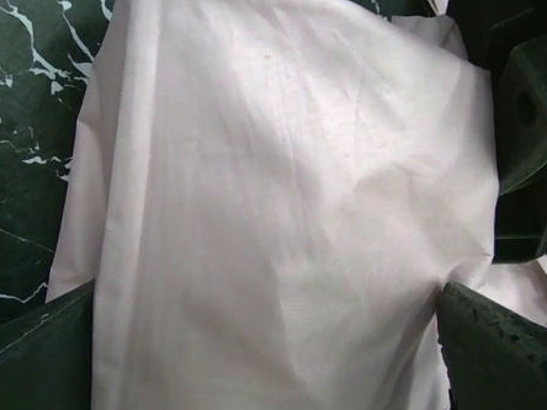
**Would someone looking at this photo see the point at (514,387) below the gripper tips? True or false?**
true

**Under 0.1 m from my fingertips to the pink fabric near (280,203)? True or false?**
true

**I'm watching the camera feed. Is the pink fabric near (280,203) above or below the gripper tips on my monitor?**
above

